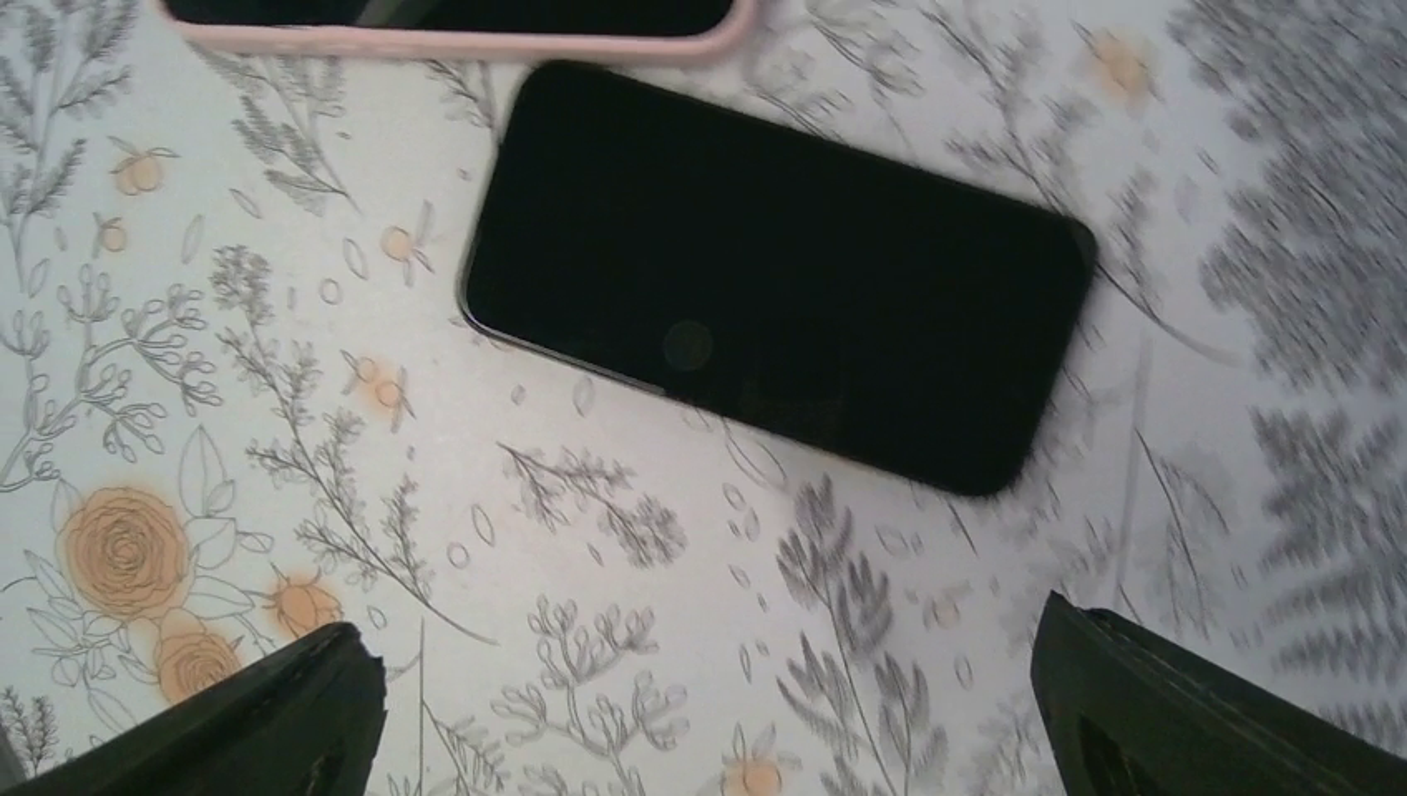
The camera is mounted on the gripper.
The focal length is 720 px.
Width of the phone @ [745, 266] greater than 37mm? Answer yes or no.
Yes
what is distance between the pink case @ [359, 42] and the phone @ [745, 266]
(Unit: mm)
115mm
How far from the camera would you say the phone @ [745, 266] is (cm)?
17.4cm
